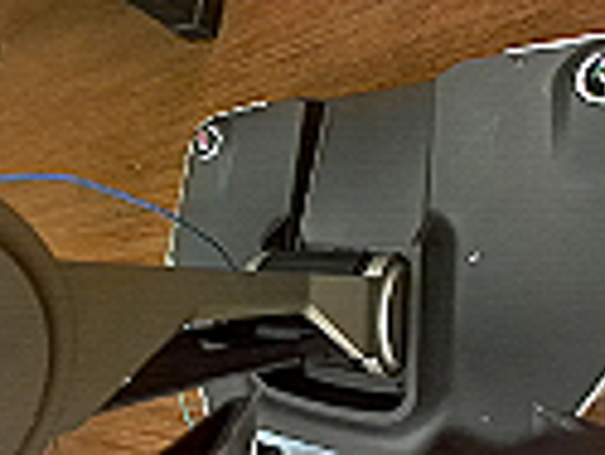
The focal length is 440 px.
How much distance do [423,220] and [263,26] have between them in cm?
53.4

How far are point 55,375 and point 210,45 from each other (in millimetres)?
853

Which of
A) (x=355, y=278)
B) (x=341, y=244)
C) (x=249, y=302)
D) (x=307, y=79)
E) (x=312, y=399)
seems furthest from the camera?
(x=307, y=79)

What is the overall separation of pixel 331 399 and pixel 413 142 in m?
0.323

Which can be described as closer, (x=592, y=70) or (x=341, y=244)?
(x=592, y=70)

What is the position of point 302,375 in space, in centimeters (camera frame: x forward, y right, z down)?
(53.2, 0.1, 17.9)

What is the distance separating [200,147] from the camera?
706 mm

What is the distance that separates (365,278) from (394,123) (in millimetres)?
273

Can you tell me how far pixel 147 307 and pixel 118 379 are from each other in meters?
0.036

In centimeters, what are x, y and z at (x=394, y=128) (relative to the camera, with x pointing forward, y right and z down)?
(57.8, 12.3, -13.3)

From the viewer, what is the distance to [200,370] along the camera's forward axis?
28.4 cm

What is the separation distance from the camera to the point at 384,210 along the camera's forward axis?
54.3 centimetres

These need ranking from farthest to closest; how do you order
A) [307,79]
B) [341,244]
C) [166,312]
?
1. [307,79]
2. [341,244]
3. [166,312]

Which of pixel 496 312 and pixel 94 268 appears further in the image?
pixel 496 312

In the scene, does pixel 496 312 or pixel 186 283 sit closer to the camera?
pixel 186 283

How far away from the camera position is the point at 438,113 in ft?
1.638

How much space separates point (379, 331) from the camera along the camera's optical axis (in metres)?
0.394

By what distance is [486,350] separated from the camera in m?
0.409

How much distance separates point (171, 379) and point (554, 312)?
332 millimetres

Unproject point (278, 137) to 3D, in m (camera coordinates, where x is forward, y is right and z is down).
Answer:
(0.635, -0.034, -0.130)

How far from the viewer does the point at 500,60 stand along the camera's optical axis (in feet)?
1.545

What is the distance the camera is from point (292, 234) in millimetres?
595

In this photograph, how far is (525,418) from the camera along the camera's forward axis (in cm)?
37.8
